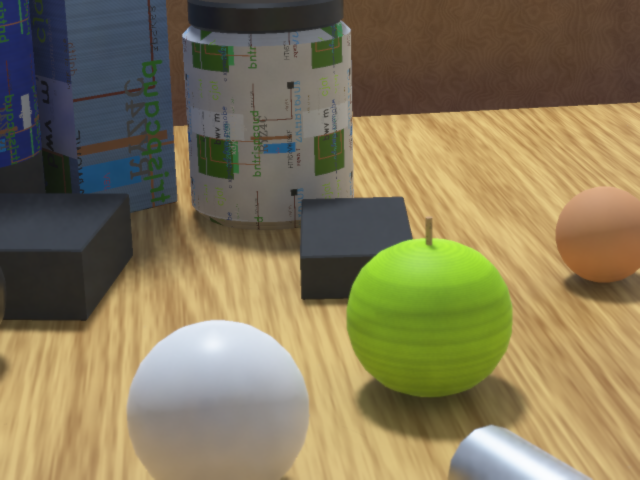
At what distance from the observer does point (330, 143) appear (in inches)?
27.85

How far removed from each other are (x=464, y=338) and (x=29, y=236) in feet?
0.714

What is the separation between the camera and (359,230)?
2.098 ft

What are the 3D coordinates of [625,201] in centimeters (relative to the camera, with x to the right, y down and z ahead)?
(13.3, -1.7, 60.5)

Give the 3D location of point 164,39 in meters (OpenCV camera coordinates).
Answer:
(-0.082, -0.106, 0.738)

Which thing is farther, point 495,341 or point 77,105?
point 77,105

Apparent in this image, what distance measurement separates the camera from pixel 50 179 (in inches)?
29.46

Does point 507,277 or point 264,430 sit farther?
point 507,277

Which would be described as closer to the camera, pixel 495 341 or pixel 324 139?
pixel 495 341

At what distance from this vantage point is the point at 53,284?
0.589m

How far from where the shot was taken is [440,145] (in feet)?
2.876

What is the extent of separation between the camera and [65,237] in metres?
0.601

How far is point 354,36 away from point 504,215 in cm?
36.1

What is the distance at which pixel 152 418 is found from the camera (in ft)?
1.350

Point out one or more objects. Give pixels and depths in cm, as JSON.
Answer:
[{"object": "box", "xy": [346, 240], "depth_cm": 62.5}]

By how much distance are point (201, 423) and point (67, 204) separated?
0.269m

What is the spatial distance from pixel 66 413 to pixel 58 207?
16.5 cm

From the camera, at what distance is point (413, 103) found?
3.520 ft
